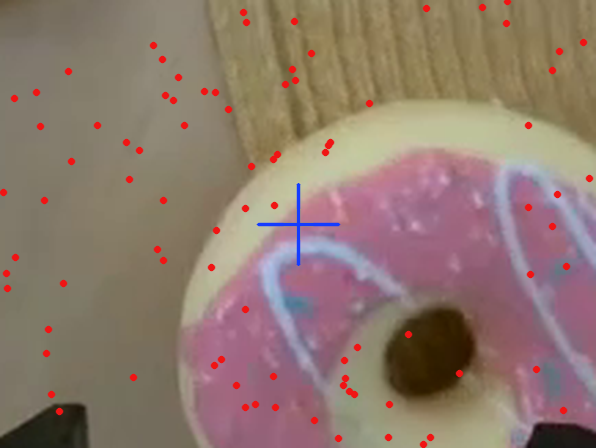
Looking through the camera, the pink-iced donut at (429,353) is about 15.4 centimeters away.
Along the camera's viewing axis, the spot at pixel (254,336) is 13.1 centimeters out.
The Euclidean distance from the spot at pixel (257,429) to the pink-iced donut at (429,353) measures 3.7 centimeters.
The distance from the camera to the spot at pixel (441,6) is 15.3 centimeters.
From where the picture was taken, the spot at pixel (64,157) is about 14.8 centimeters away.
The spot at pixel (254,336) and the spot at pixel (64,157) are 4.6 centimeters apart.
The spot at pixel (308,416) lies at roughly 13.3 centimeters from the camera.
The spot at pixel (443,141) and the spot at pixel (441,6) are 3.3 centimeters apart.
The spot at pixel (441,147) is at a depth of 13.1 centimeters.
